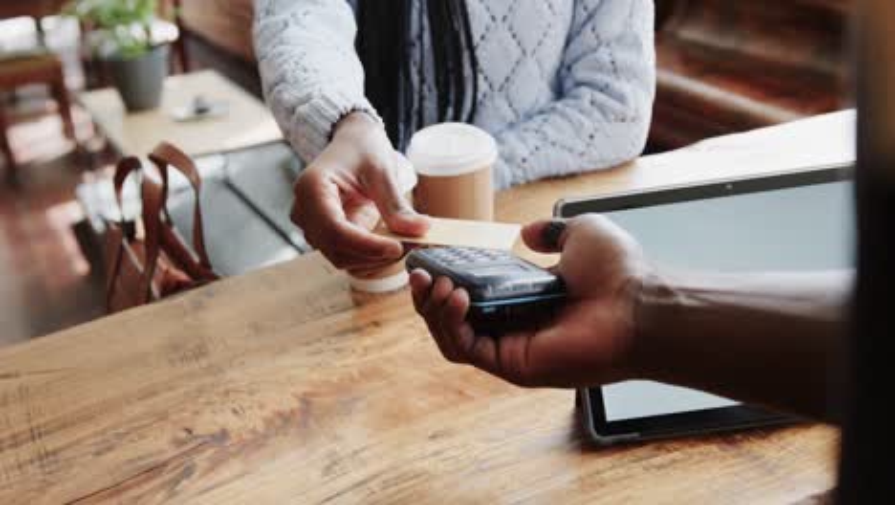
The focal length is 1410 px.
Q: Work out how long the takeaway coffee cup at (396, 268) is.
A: 10.7 cm
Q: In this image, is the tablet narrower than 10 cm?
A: no
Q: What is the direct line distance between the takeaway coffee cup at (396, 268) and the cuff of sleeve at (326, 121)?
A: 14.0 cm
